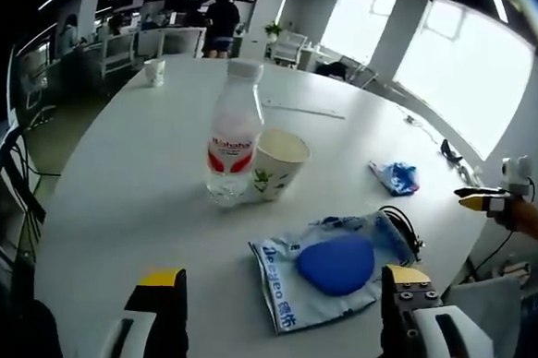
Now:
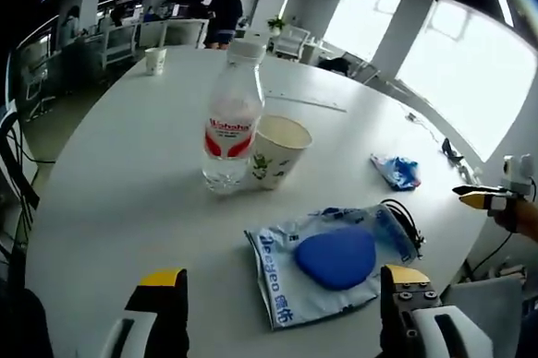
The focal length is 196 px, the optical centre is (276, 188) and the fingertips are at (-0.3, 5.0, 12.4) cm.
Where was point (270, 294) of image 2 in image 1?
[274, 301]
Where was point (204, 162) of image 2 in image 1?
[208, 177]
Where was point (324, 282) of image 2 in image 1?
[324, 289]
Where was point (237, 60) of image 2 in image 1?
[236, 80]
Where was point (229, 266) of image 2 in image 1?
[234, 276]
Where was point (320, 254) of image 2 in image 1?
[321, 261]
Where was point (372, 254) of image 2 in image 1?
[370, 260]
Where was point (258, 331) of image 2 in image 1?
[262, 336]
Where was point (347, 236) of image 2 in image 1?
[346, 244]
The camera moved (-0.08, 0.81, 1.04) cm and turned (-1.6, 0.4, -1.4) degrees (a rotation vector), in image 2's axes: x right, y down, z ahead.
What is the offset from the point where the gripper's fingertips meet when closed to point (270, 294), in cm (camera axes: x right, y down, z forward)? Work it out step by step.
In image 1: (274, 301)
Lens distortion: too large to triangulate
Depth: about 16.3 cm
Right of the camera: about -0.6 cm
Down from the camera: about 9.9 cm
From the fingertips = (right, down, depth) - fingertips = (-0.6, 9.9, 16.3) - (-0.3, 5.0, 12.4) = (-0.3, 4.9, 3.9) cm
If I closed now, would that point be between the fingertips? no
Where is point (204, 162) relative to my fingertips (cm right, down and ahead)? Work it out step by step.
In image 1: (208, 177)
Lens distortion: small
With the camera's turn undone = (208, 177) rotated by (1.6, -0.4, 1.4) degrees = (207, 170)
Disparity in y = 170 - 162 = 8 px, too small to triangulate
Depth: about 20.9 cm
Right of the camera: about -8.1 cm
Down from the camera: about -2.9 cm
From the fingertips = (right, down, depth) - fingertips = (-8.1, -2.9, 20.9) - (-0.3, 5.0, 12.4) = (-7.8, -7.9, 8.5) cm
If I closed now, would that point be between the fingertips? no
